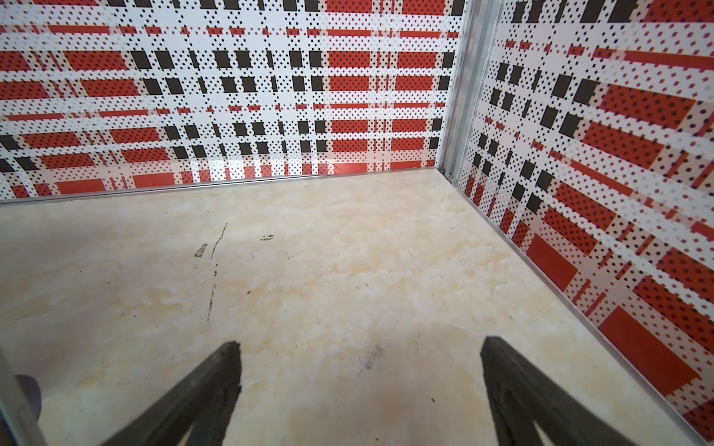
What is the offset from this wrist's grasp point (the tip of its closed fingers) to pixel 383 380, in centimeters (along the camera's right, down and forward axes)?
(1.9, 6.8, 10.2)

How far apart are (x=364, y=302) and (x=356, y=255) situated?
0.07 metres

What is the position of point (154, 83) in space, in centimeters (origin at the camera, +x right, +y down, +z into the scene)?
(-31.8, -19.6, 38.7)

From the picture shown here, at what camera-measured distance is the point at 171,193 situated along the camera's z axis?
16.03 inches

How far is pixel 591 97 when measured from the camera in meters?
0.27

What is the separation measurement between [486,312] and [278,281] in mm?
217

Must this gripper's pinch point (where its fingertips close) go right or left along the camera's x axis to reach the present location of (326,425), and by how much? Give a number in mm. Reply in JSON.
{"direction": "left", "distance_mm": 24}

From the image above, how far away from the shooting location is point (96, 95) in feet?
1.25

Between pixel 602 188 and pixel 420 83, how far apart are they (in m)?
0.31

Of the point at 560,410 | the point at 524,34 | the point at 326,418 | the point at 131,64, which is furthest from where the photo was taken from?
the point at 131,64

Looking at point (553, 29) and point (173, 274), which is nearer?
point (173, 274)

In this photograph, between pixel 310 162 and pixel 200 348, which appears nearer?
pixel 200 348

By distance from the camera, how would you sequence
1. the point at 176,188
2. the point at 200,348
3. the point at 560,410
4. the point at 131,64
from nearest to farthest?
the point at 560,410, the point at 200,348, the point at 131,64, the point at 176,188

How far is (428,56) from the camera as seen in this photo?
430mm

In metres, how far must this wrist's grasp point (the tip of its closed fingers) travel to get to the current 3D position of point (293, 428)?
0.12

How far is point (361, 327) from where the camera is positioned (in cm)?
23.3

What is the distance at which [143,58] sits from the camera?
0.37m

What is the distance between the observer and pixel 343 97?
1.471 feet

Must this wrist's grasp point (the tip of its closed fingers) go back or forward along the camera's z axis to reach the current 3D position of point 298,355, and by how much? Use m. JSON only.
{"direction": "forward", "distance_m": 0.116}

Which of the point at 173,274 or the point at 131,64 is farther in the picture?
the point at 131,64

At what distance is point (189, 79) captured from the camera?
1.287 feet

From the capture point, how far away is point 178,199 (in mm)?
394

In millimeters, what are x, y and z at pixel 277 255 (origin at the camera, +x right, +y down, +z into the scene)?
(-100, 40, 304)

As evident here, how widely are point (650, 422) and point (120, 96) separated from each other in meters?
0.69

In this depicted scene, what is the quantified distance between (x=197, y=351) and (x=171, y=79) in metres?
0.39

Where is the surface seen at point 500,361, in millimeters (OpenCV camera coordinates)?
(47, 45, 84)
